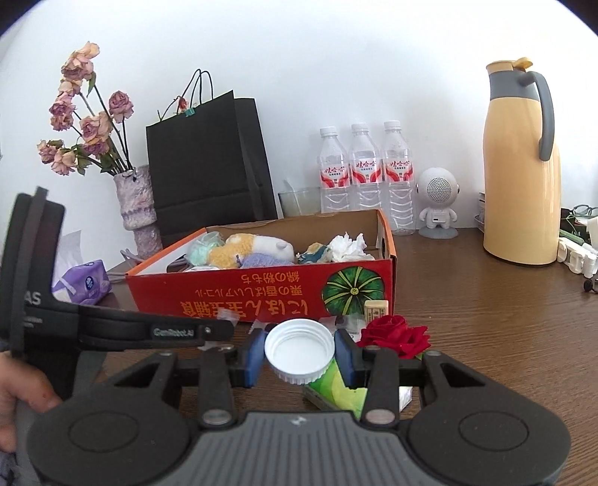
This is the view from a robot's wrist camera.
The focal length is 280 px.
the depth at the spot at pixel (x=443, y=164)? The depth is 0.488 m.
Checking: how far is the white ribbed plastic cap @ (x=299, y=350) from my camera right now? About 0.130 m.
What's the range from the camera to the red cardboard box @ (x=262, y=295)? Roughly 0.274 m from the viewpoint.
